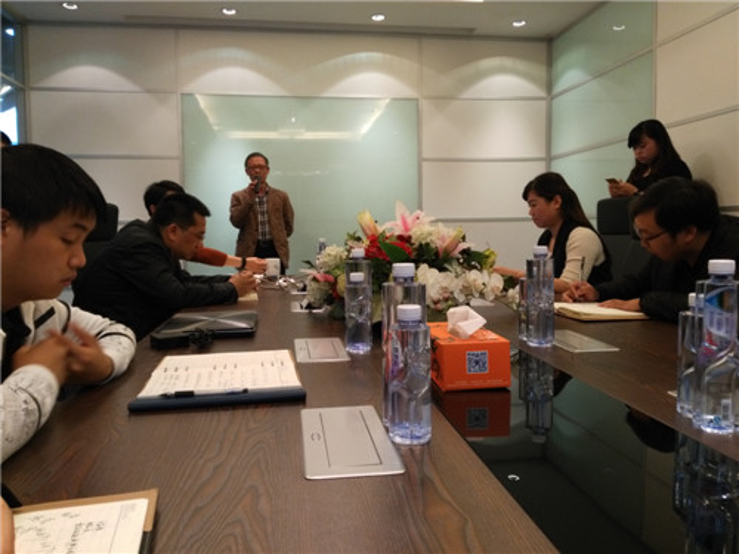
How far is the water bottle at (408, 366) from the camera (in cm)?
82.3
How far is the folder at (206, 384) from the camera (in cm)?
113.6
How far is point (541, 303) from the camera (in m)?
1.366
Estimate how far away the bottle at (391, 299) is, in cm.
89.7
